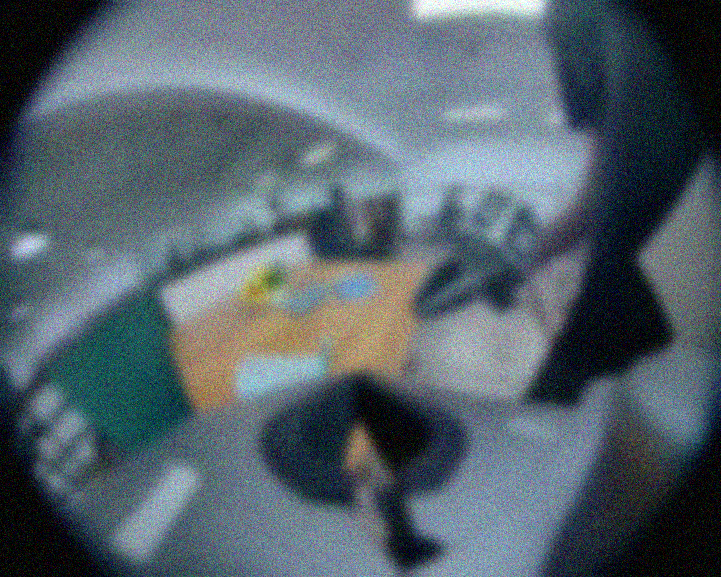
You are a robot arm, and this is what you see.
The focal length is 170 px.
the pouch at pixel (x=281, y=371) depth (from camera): 1.0 ft
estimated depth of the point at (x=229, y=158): 9.9 ft
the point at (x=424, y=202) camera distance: 13.4 ft
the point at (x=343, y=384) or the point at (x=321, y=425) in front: the point at (x=321, y=425)
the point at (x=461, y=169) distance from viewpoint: 10.8 ft
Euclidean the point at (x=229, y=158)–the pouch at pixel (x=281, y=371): 17.8 ft
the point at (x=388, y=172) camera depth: 13.6 ft
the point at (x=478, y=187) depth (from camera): 10.9 ft
